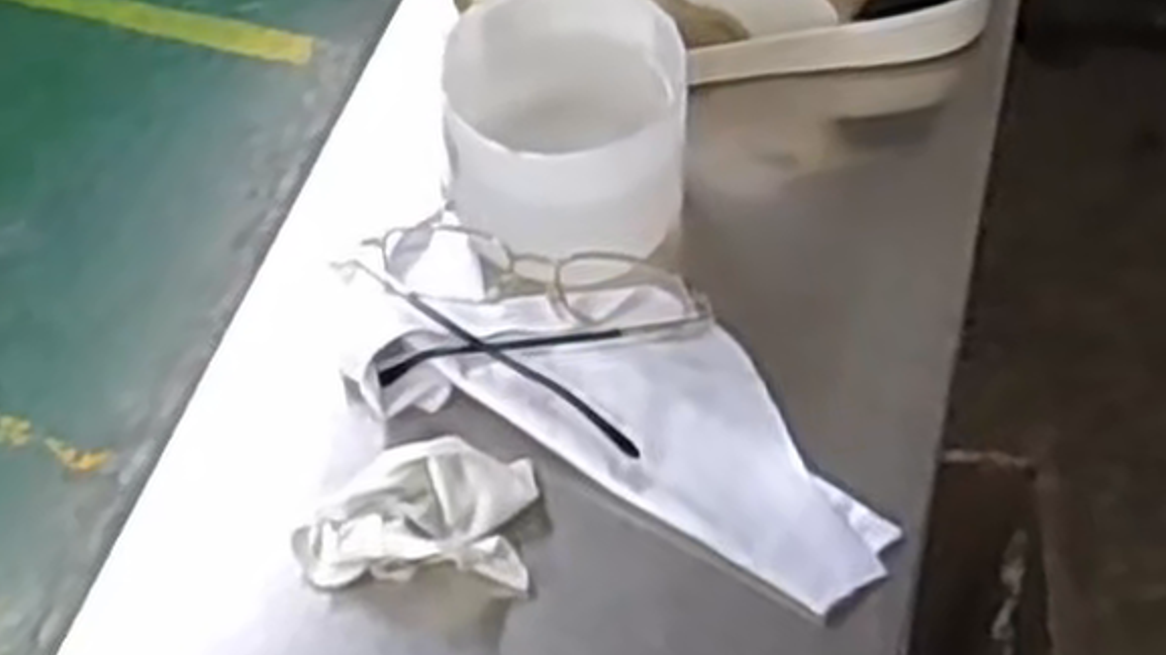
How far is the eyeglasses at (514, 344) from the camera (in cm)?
61.3
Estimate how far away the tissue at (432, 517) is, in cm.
56.4
